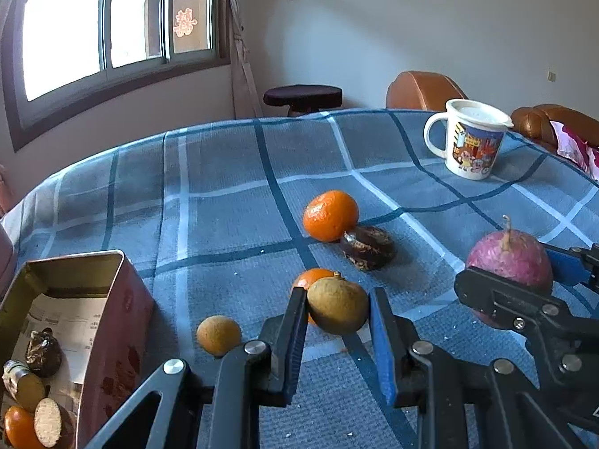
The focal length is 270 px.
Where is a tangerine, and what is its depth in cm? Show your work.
Pixel: (331, 214)
Edge pixels: (308, 233), (352, 197)
Apparent size = sqrt((352 - 308)^2 + (233 - 197)^2) = 57 px
Physical size: about 4.7 cm
Depth = focal length * physical size / apparent size = 270 * 4.7 / 57 = 22.3 cm
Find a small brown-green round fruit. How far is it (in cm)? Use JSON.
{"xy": [217, 334], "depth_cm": 13.8}
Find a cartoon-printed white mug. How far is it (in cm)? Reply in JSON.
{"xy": [477, 127], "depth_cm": 30.0}
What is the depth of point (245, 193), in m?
0.29
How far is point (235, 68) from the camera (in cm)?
194.6
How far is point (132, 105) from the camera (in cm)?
102.7
